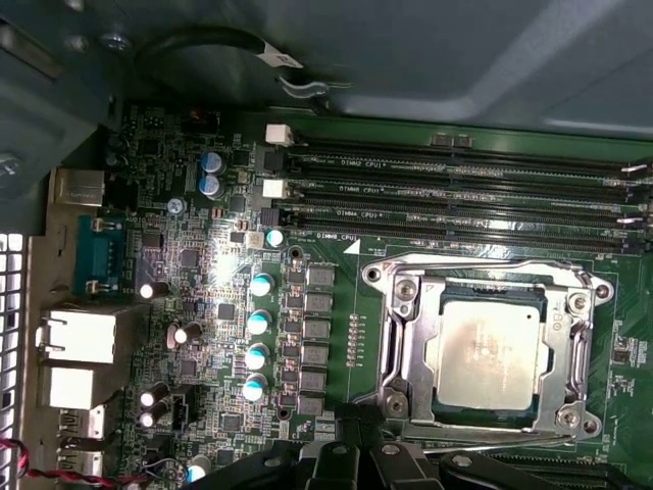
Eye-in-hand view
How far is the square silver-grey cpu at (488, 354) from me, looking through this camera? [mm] 157 mm
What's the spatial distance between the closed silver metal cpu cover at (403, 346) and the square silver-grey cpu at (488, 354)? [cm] 3.3 cm
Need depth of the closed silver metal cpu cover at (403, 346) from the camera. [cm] 16.0 cm
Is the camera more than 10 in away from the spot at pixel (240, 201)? No
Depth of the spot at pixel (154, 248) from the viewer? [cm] 16.4 cm
